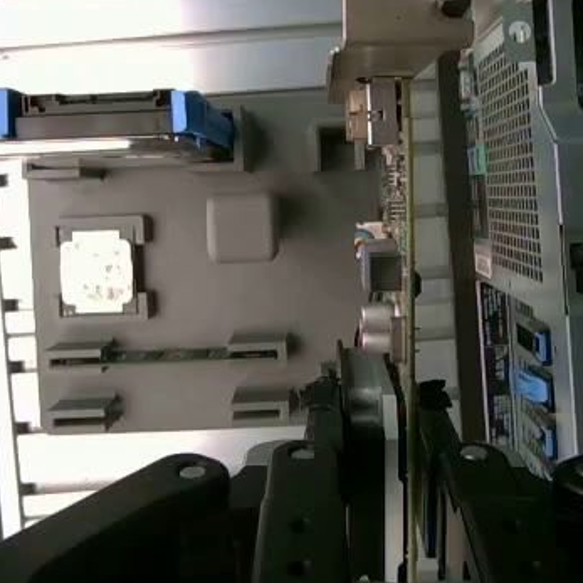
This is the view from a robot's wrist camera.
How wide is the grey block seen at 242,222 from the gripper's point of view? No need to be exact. 0.03m.
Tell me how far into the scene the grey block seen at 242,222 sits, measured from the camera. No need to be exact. 0.28m.
